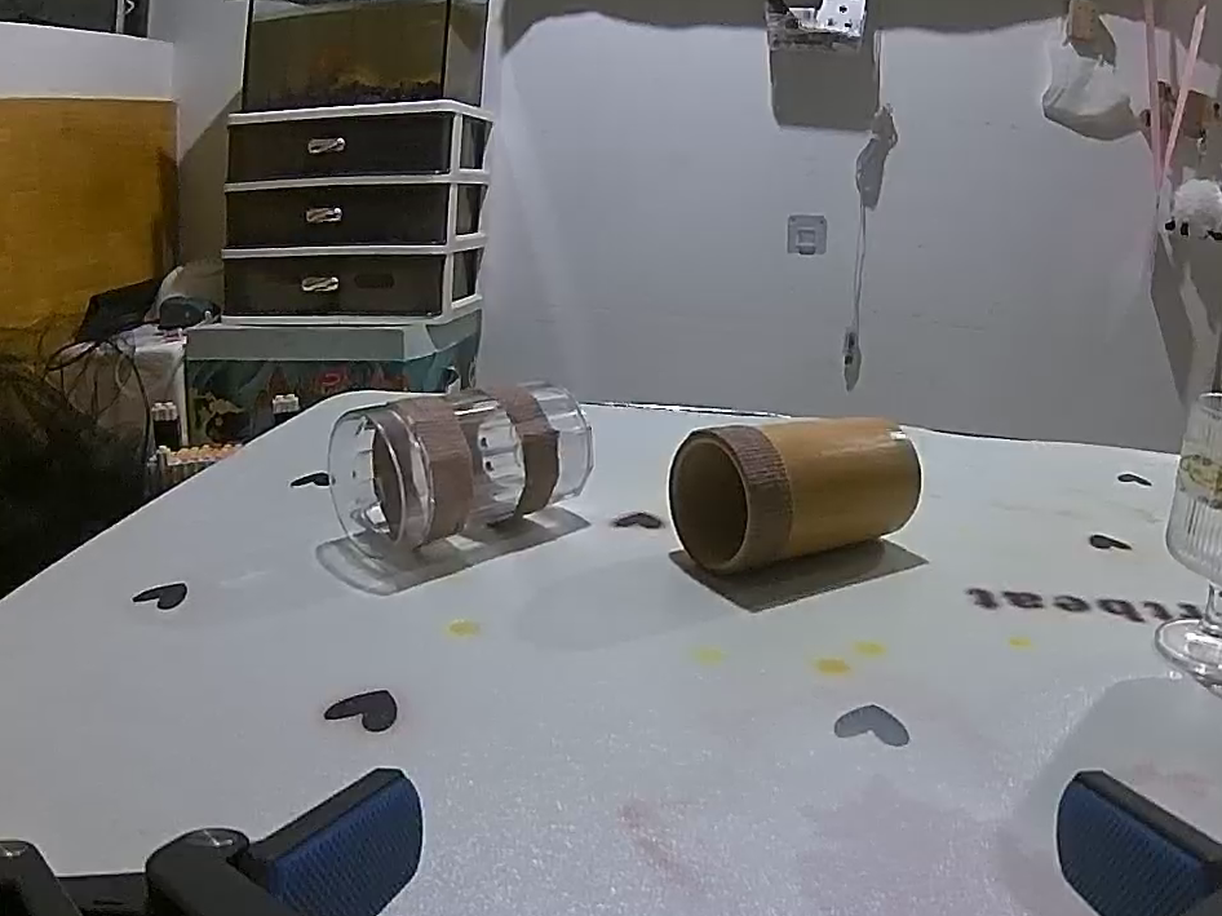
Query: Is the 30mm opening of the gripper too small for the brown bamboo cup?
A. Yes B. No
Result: A
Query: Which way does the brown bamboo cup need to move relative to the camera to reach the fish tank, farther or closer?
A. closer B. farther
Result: B
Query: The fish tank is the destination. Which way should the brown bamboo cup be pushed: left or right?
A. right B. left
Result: B
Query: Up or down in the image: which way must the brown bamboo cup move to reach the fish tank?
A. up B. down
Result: A
